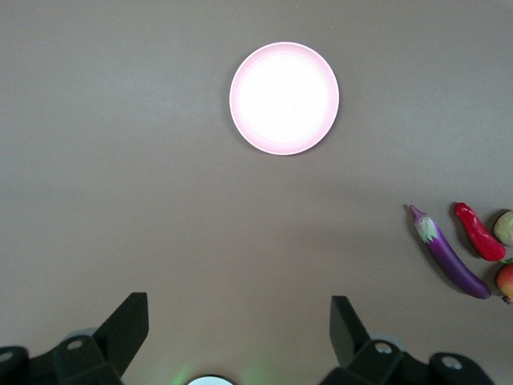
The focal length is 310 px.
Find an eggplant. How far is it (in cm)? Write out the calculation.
Position in the image: (446, 258)
Endpoints: (436, 262), (452, 249)
Apparent span = √((452 - 436)² + (262 - 249)²) = 21 px
True span ≈ 3.9 cm
Distance from the camera = focal length × true span / apparent span = 310 × 3.9 / 21 = 57.6 cm
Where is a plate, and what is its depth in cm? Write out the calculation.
Position in the image: (284, 91)
Endpoints: (244, 138), (323, 59)
Apparent span = √((323 - 244)² + (138 - 59)²) = 112 px
True span ≈ 19.8 cm
Distance from the camera = focal length × true span / apparent span = 310 × 19.8 / 112 = 54.8 cm
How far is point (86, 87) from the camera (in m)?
0.593
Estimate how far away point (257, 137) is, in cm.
58.7
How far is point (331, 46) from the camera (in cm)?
56.8
